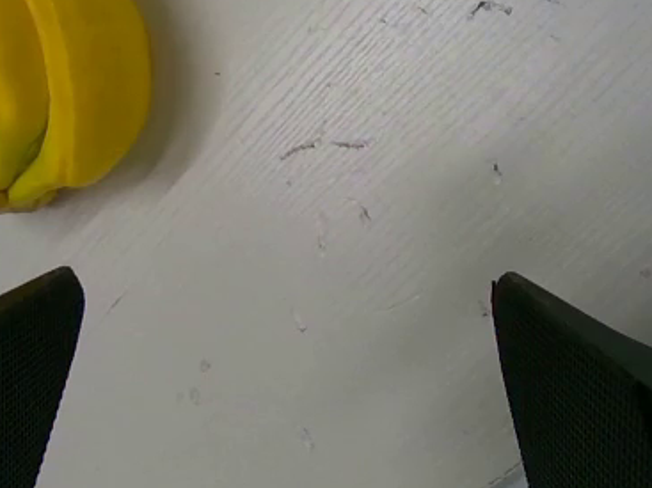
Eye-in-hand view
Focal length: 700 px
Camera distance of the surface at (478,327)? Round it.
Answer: The surface at (478,327) sits about 25 centimeters away.
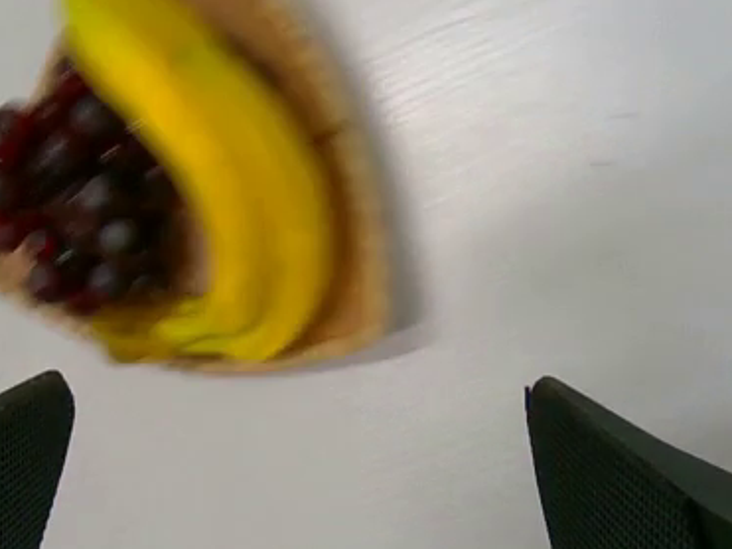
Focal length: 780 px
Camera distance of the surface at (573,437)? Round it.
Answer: The surface at (573,437) sits about 12 centimeters away.
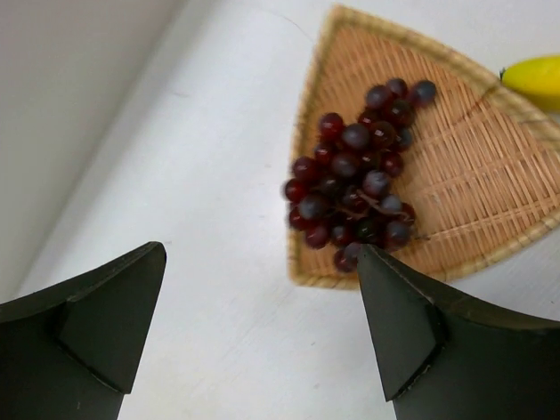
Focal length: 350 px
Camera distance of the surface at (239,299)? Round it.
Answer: The surface at (239,299) sits about 37 centimeters away.
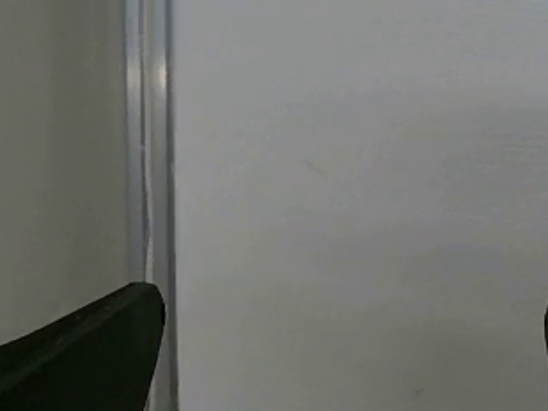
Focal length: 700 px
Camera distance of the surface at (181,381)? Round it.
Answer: The surface at (181,381) sits about 45 centimeters away.
